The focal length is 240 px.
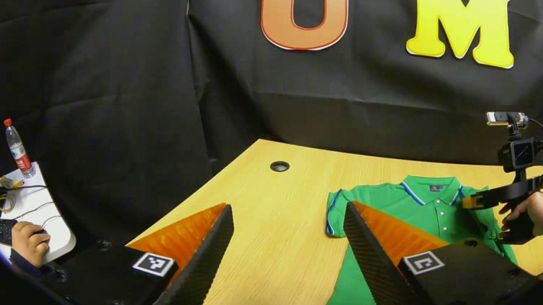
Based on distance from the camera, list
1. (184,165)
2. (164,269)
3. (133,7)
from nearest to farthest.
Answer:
(164,269), (133,7), (184,165)

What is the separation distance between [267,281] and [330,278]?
0.308 feet

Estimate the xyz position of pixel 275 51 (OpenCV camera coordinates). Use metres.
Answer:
(0.008, -0.338, 0.620)

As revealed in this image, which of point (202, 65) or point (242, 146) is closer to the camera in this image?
point (202, 65)

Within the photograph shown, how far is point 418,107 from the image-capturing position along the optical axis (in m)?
0.524

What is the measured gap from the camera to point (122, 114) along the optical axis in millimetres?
583

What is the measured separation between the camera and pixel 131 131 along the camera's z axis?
2.049ft

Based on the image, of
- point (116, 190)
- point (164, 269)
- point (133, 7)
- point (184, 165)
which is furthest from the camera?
point (184, 165)

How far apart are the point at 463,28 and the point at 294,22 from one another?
0.494 metres

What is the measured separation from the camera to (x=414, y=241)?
0.307 feet

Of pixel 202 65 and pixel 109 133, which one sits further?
pixel 202 65

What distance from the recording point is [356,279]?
0.938 ft

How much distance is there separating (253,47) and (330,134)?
38.8 centimetres

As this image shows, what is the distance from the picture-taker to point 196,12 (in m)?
0.602

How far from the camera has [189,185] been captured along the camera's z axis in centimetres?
84.5

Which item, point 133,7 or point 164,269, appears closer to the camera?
point 164,269

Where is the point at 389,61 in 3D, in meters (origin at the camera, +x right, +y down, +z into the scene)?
(0.312, -0.263, 0.502)

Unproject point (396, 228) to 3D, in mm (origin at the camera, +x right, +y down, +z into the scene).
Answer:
(67, 51, 109)

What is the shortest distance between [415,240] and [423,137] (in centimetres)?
59.7

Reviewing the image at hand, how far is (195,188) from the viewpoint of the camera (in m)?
0.864

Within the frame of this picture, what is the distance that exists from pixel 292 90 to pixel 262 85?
10.2cm

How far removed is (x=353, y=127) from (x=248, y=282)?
0.533 meters

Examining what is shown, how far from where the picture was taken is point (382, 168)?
580 mm
